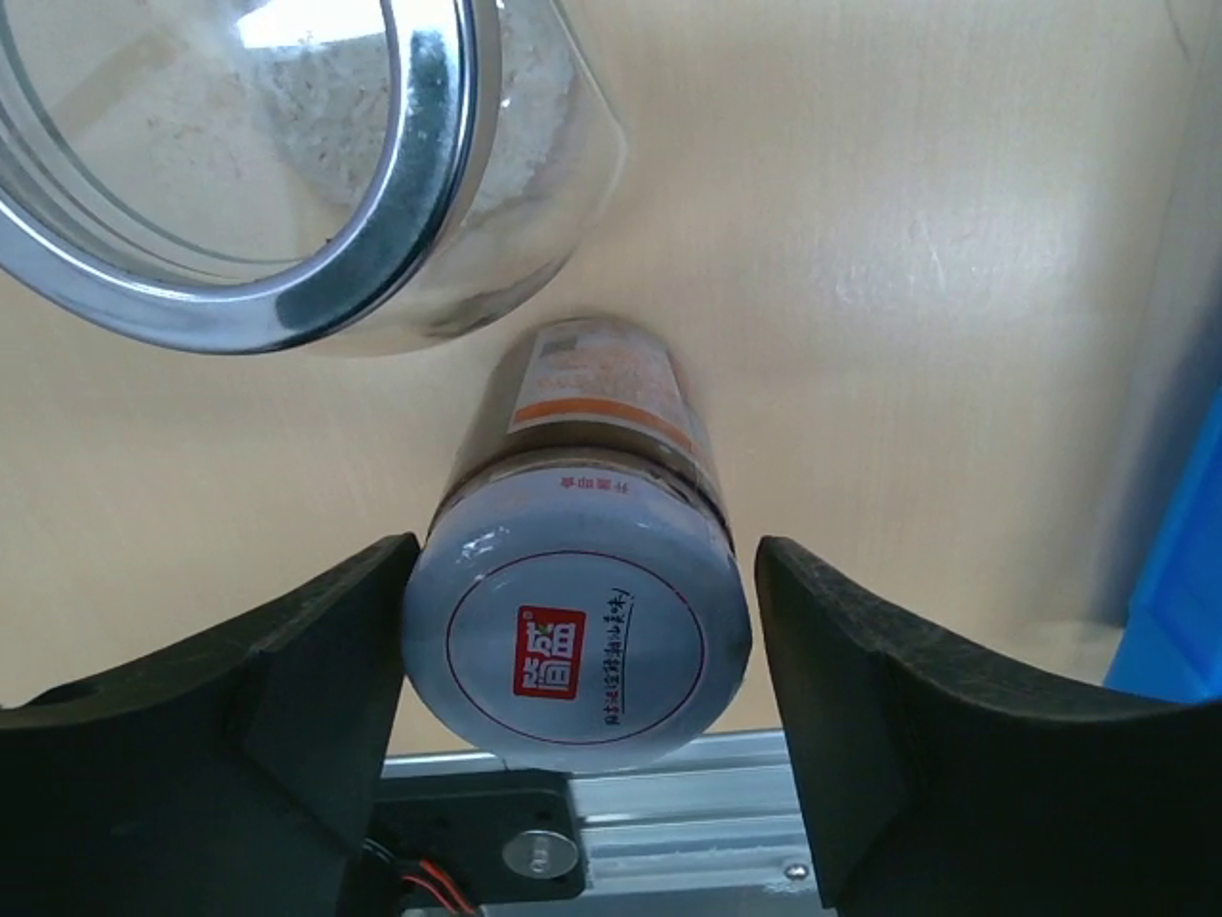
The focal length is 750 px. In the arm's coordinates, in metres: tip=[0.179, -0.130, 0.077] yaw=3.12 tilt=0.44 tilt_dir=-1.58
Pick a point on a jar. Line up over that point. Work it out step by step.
Jar: pixel (579, 625)
Going straight down, the gripper lands at: (587, 550)
Offset right in the image ≈ 0.000 m
Offset up in the image ≈ 0.001 m
Image right, in the arm's axes = (cos(yaw), sin(yaw)) = (cos(3.12), sin(3.12)) = (-1.000, 0.022)
Image up, in the arm's axes = (-sin(yaw), cos(yaw)) = (-0.022, -1.000)
Move = offset right * image right + offset up * image up = 0.000 * (-1.000, 0.022) + 0.001 * (-0.022, -1.000) = (0.000, -0.001) m
Goal = tip + move = (0.179, -0.130) + (0.000, -0.001) = (0.179, -0.131) m
Length of the move = sqrt(0.000^2 + (-0.001)^2) = 0.001 m
Lined up before the move (within 0.02 m)? 0.001 < 0.02, so yes
